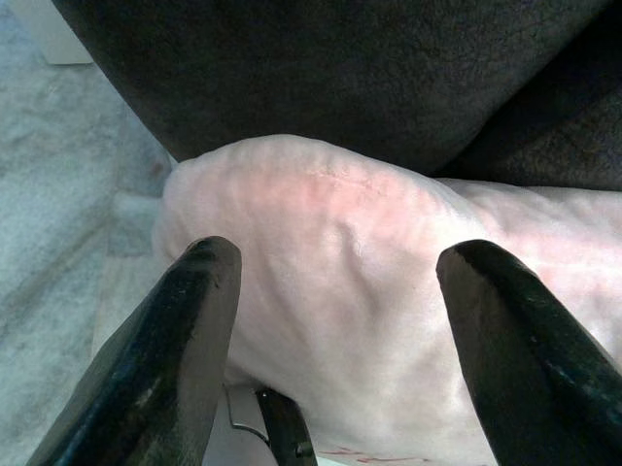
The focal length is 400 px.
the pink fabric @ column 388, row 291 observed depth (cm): 15.1
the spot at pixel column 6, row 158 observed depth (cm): 44.4
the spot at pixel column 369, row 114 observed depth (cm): 19.8
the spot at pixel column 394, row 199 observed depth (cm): 14.7
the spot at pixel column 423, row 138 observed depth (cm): 21.8
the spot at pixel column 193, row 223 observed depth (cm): 17.4
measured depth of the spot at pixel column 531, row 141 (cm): 19.7
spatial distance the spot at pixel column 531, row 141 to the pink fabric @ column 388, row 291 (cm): 11.6
